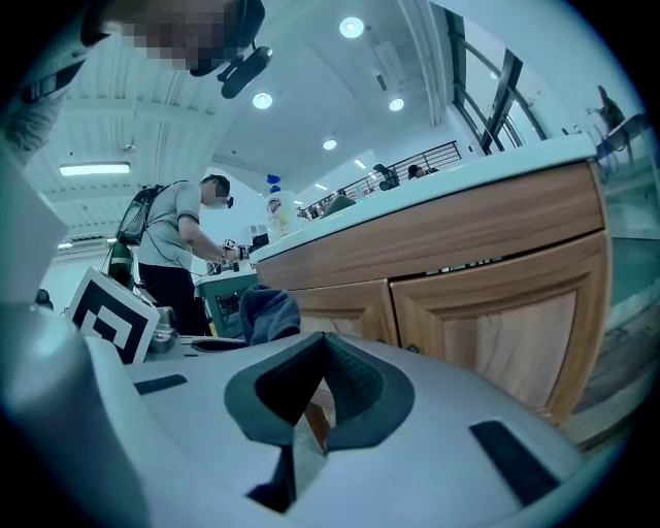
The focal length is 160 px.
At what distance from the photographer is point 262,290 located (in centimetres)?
17.7

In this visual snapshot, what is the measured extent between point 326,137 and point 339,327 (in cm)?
601.0

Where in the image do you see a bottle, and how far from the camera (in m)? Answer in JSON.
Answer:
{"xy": [274, 211], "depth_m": 0.370}

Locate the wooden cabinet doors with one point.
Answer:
(495, 319)

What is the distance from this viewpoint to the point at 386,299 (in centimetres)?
17.9

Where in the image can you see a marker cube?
(108,315)

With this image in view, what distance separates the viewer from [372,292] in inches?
7.43

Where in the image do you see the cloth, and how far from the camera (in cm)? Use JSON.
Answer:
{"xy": [266, 310], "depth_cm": 16.6}

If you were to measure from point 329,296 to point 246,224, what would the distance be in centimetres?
417.9

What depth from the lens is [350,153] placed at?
5338 mm

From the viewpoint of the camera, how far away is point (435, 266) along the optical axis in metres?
0.145

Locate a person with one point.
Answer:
[175, 258]

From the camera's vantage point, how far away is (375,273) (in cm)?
18.6

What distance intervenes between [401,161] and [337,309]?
21.534 ft

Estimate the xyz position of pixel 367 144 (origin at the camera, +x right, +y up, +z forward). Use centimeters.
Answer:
(146.8, 434.5, 502.2)

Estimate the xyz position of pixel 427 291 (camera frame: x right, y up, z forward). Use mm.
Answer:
(106, -34, 150)

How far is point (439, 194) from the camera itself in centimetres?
13.1

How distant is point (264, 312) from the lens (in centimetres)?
16.5

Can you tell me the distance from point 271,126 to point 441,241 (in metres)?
5.383

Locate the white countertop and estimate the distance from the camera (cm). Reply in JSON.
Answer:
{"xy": [434, 178], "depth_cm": 13.1}

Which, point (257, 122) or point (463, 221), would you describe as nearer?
point (463, 221)

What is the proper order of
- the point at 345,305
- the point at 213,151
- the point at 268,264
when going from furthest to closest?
the point at 213,151 > the point at 268,264 > the point at 345,305

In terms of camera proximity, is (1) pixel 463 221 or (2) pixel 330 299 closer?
(1) pixel 463 221
